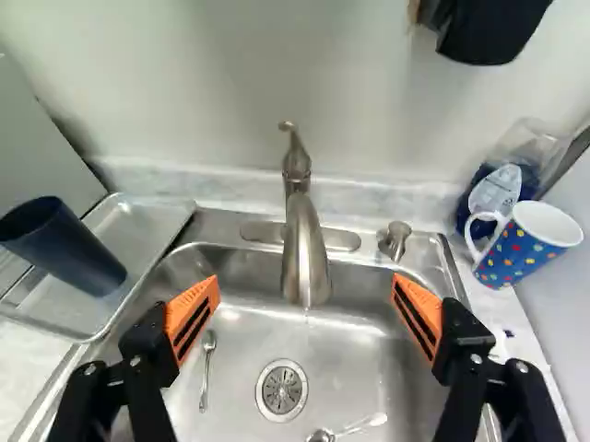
Question: How far away from the viewer does the spotted mug seen at (x=519, y=249) sit?
Answer: Its depth is about 12.3 inches.

Question: Say how much deeper the sink seen at (x=370, y=367) sits than the point at (x=154, y=80).
Answer: 4.0 inches.

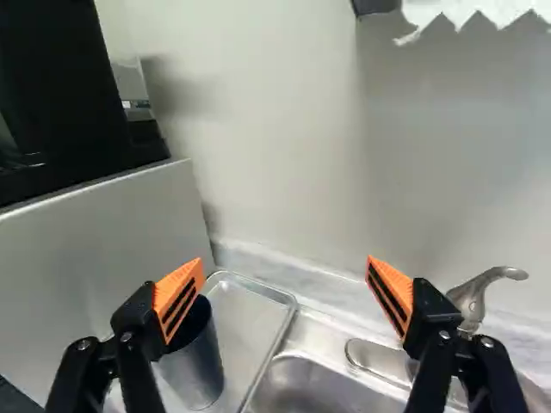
Question: How far away from the viewer does the point at (x=520, y=209) sit?
Answer: Its depth is about 11.1 inches.

Question: Say how much deeper the point at (x=252, y=243) sits than the point at (x=149, y=213).
Answer: 7.2 inches.

